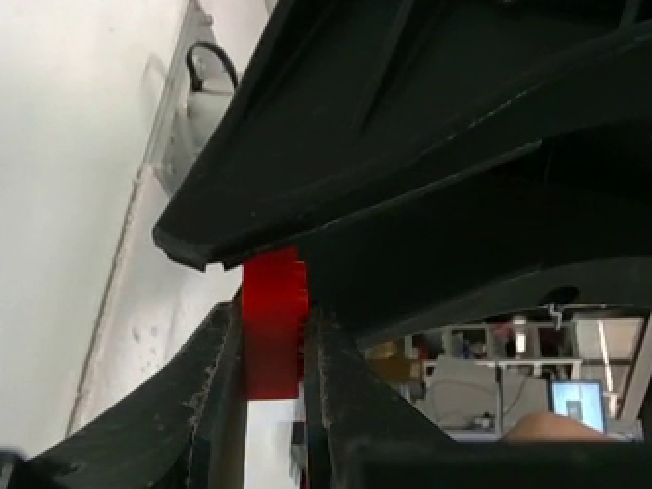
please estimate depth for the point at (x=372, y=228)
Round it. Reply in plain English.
Roughly 0.17 meters.

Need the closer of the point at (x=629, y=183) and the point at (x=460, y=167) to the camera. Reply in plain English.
The point at (x=460, y=167) is nearer the lens.

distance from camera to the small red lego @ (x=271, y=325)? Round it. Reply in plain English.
Depth: 0.13 meters.

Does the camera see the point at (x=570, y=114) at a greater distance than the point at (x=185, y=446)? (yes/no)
Yes

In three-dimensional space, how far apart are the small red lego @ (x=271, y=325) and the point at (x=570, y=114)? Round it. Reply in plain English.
They're about 0.06 meters apart.

